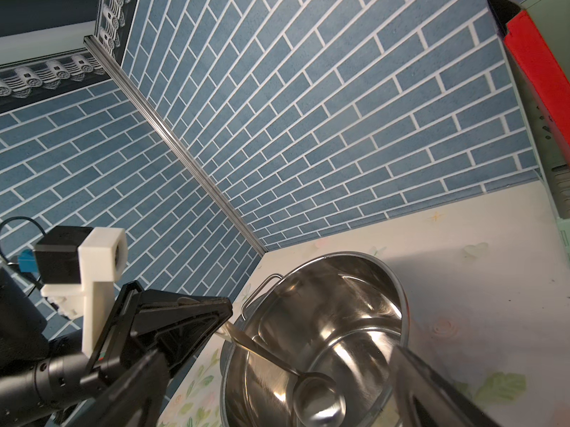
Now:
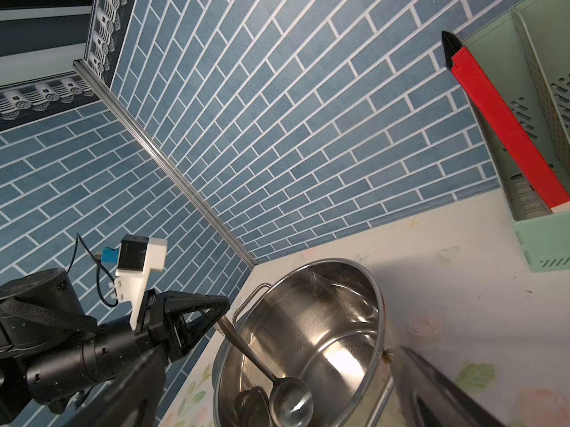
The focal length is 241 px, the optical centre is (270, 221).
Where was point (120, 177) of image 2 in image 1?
[131, 159]
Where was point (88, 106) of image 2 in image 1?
[99, 85]
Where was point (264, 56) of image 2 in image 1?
[281, 30]
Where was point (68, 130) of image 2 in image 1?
[80, 110]
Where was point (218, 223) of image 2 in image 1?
[228, 208]
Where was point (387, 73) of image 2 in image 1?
[418, 49]
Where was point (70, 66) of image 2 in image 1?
[81, 43]
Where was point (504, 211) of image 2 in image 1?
[543, 206]
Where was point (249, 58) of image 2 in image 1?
[265, 33]
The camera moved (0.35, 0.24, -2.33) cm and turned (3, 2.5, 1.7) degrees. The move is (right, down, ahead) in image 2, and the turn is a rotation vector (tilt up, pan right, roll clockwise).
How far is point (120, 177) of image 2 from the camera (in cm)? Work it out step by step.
Same point in image 1: (131, 159)
Lens distortion: small
Corrected for the turn = (131, 159) rotated by (-3, -2.5, -1.7) degrees = (117, 175)
Shift in x = 117 - 120 = -3 px, too small to triangulate
Depth by eye ~ 83.7 cm
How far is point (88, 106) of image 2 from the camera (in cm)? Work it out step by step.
Same point in image 1: (99, 85)
Lens distortion: small, but non-square pixels can throw off triangulation
Depth by eye ~ 83.0 cm
